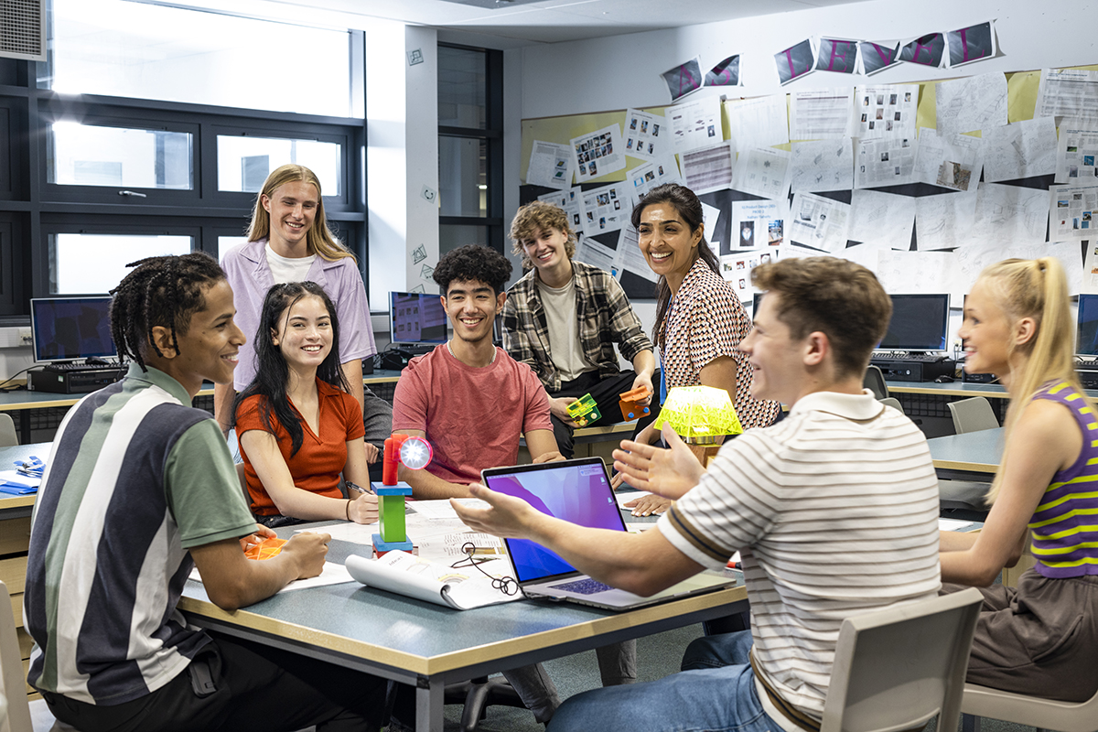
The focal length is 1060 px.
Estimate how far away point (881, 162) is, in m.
5.992
